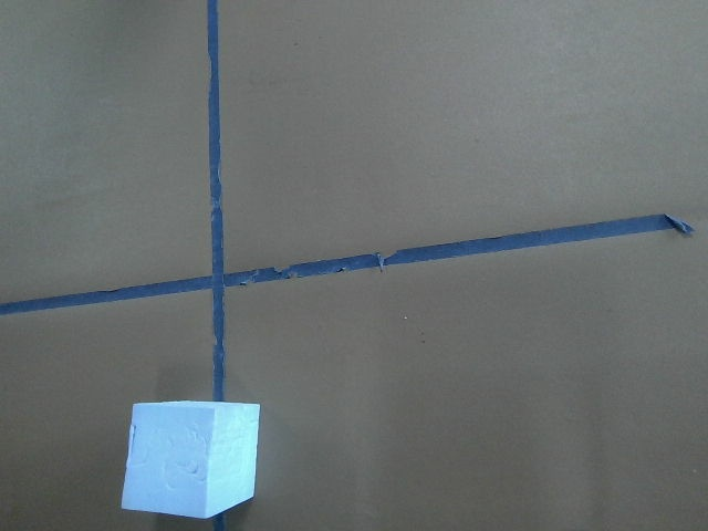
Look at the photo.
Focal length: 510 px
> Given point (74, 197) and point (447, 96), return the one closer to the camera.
Looking at point (74, 197) and point (447, 96), the camera sits closer to point (447, 96).
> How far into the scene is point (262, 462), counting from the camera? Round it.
The depth of point (262, 462) is 14 inches.
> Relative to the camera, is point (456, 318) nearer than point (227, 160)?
yes
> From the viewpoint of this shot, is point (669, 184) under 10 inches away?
no
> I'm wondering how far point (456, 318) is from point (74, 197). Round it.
Taking depth into account, point (74, 197) and point (456, 318) are 13 inches apart.
